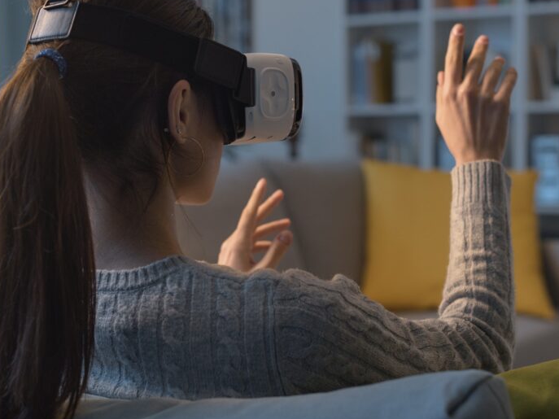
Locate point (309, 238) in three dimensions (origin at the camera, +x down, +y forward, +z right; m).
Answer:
(0.08, 2.73, 0.08)

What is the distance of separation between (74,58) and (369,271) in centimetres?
204

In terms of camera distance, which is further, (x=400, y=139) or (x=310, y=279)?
(x=400, y=139)

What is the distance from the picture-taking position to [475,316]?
950 mm

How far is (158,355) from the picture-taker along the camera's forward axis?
0.79m

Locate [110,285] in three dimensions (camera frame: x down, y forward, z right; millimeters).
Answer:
(65, 824, -143)

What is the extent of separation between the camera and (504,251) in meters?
1.01

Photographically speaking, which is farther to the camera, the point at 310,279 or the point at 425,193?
the point at 425,193

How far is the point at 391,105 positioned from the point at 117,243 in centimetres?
312

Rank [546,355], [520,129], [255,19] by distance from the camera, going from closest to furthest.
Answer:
[546,355] < [520,129] < [255,19]

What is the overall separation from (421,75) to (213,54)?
122 inches

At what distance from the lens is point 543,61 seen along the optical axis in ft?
11.9

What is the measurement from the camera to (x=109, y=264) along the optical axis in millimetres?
854

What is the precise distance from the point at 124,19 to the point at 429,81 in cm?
310

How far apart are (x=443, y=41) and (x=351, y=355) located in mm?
3262

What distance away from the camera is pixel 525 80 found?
3609mm

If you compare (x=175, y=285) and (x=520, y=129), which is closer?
(x=175, y=285)

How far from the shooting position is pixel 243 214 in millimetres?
1244

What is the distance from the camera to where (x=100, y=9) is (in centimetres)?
79

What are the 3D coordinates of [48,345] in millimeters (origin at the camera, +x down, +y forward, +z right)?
(98, 706, -167)

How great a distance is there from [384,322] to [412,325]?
59mm

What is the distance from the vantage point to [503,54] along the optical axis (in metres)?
3.78

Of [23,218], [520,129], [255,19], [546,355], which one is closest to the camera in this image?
[23,218]
